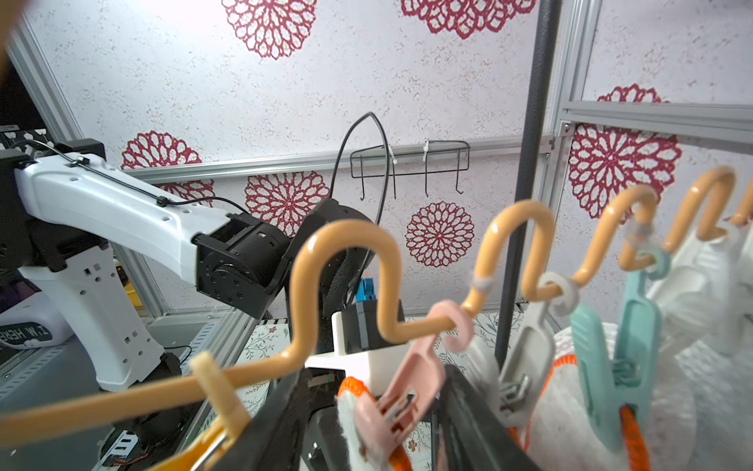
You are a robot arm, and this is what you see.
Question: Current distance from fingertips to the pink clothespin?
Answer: 1.8 cm from the fingertips.

